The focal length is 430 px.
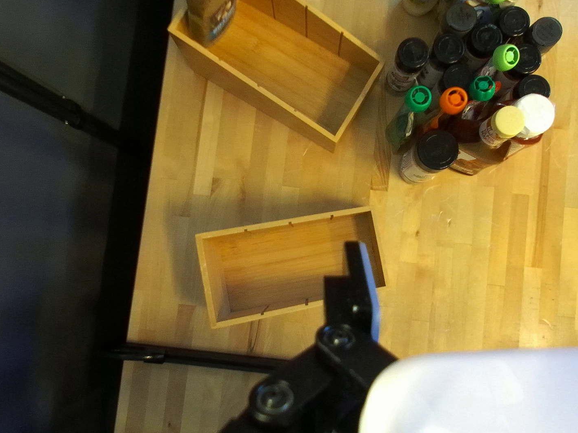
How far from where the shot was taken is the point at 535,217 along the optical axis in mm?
665

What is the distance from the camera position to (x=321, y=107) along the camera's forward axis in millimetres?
689

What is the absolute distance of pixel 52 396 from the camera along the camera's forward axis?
73.8 cm

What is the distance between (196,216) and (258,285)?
0.486ft

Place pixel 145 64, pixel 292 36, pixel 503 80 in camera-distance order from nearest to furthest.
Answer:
pixel 503 80, pixel 292 36, pixel 145 64

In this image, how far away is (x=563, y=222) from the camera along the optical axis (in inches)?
26.07

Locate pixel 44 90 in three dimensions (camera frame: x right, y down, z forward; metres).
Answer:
(-0.375, -0.193, 0.682)

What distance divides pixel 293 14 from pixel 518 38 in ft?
1.066

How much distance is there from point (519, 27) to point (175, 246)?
1.947ft

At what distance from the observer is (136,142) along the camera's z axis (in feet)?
3.073

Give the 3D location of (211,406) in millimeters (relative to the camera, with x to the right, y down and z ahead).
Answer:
(-120, 295, 665)

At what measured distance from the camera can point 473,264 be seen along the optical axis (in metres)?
0.663

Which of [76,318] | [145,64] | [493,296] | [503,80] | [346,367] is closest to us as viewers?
[346,367]

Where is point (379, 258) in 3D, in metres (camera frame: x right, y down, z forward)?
(0.132, 0.062, 0.621)

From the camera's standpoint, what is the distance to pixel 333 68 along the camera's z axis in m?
0.694

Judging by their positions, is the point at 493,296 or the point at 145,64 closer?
the point at 493,296

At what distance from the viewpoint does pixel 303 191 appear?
0.687 metres

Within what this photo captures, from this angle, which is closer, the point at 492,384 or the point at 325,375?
the point at 492,384

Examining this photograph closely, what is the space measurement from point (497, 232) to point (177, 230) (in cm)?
50.7

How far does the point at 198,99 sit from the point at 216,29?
0.431ft

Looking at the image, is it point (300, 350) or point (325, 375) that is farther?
point (300, 350)

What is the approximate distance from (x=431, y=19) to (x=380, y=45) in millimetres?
95

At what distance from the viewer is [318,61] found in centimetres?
69.6
